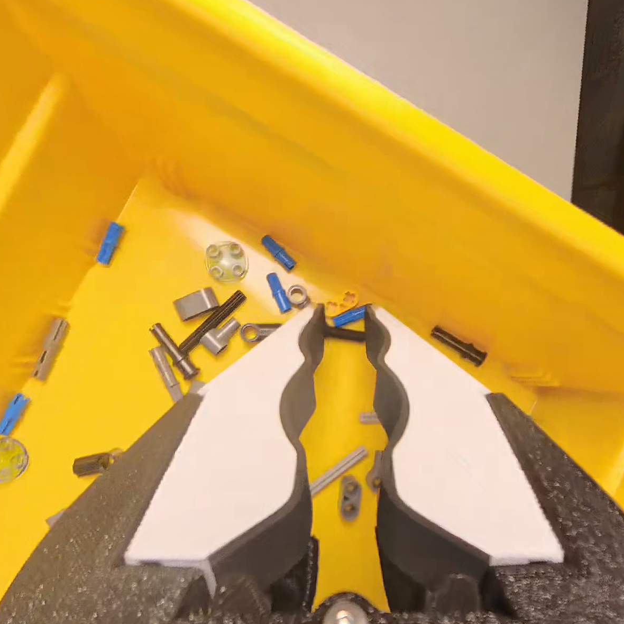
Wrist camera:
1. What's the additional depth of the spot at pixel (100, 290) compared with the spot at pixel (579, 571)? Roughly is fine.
0.12 meters.
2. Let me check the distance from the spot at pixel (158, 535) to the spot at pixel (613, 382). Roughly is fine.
0.13 meters.
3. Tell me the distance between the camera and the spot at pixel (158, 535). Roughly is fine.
0.07 meters.
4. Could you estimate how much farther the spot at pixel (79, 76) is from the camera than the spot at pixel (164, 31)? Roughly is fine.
0.04 meters.
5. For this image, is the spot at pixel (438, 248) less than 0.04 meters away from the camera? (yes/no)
No.
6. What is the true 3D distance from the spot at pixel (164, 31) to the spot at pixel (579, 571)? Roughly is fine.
0.11 meters.
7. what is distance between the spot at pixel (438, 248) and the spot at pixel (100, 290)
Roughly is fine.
0.13 meters.
